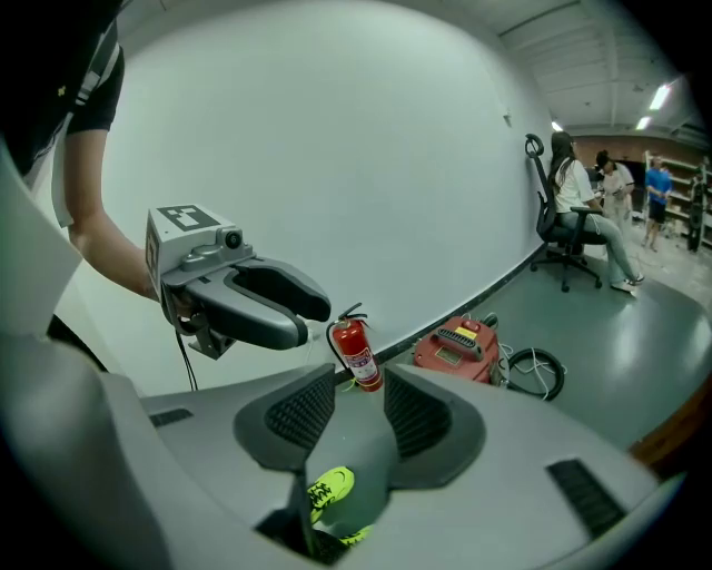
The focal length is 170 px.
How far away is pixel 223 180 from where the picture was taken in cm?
43.7

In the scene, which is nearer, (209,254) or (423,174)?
(209,254)

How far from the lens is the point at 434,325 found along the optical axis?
0.941 metres

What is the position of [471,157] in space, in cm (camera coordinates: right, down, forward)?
(63.3, -69.1, 68.7)

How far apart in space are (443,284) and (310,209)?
0.769 m

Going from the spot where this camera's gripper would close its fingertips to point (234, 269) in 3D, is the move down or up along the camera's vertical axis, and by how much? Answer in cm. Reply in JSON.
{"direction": "up", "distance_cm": 6.4}

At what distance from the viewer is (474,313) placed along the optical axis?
1.005 metres

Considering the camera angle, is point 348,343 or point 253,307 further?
point 348,343

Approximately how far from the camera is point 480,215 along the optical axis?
0.818 meters

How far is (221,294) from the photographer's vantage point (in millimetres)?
98

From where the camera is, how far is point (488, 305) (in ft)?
3.356

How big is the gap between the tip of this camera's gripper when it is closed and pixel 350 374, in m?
0.856

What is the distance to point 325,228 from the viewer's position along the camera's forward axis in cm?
60.3

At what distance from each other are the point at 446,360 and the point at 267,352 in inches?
28.18

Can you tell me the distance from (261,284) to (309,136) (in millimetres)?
621

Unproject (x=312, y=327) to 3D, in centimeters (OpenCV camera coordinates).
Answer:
(-19.5, 20.0, 70.3)

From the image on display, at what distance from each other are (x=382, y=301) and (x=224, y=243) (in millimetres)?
699

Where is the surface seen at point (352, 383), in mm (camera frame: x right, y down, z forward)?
(-25, 563, 845)

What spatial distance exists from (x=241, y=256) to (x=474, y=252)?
1.121 meters

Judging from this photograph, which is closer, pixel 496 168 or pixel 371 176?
pixel 371 176

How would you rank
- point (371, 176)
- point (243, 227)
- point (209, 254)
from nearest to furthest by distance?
1. point (209, 254)
2. point (243, 227)
3. point (371, 176)

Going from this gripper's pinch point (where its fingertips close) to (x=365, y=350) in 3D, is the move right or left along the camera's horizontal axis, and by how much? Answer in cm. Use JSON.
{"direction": "right", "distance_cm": 4.4}

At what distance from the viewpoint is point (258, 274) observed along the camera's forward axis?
15.4 centimetres

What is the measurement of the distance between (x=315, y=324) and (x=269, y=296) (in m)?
0.574

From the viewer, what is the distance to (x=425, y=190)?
672mm

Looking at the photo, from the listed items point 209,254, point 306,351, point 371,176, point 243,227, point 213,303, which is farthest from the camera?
point 306,351

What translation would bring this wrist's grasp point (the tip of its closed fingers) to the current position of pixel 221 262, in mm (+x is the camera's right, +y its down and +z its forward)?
(-121, -72, 26)
